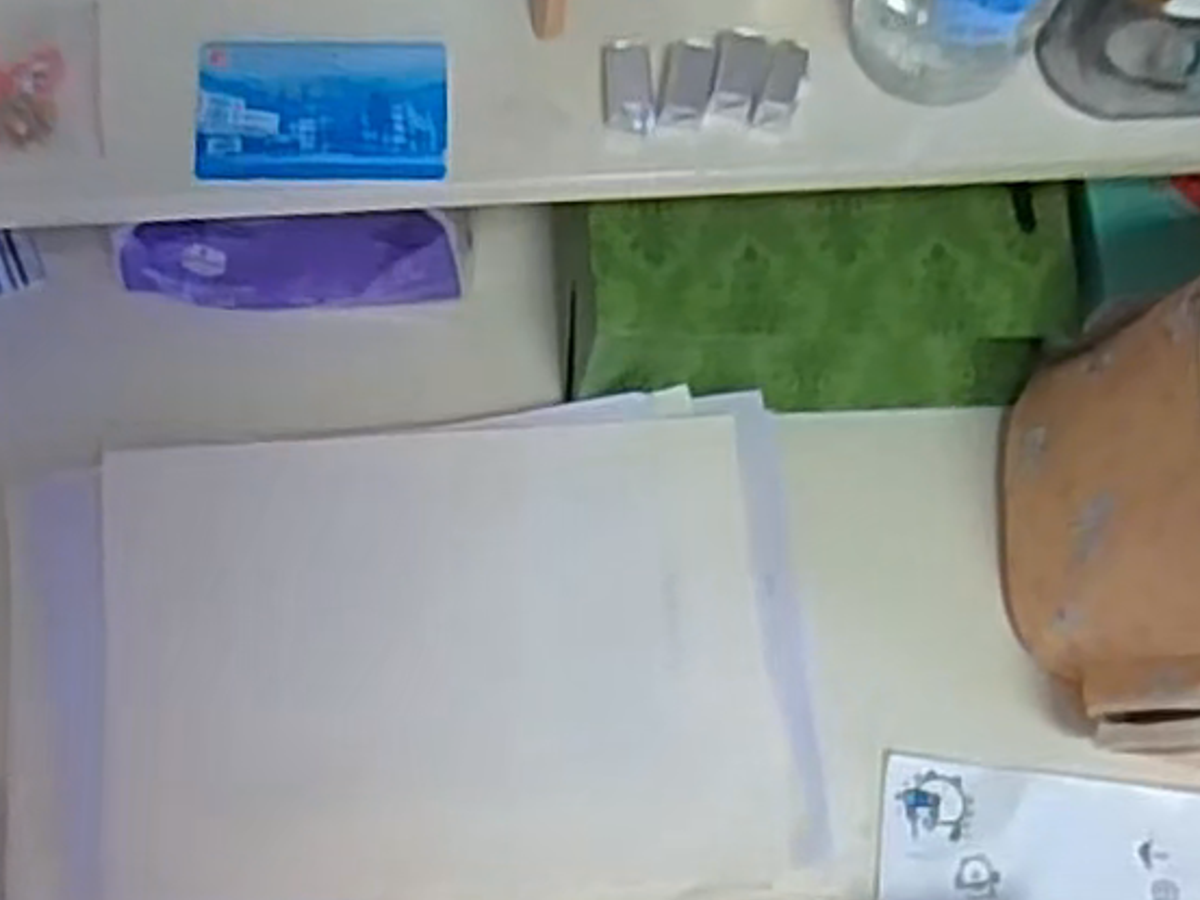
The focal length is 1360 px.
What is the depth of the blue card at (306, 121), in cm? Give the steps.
Edges: (195, 111), (449, 111)
Actual size: about 8.7 cm
Apparent size = 449 - 195 = 254 px
Depth = focal length * actual size / apparent size = 1360 * 8.7 / 254 = 46.6 cm
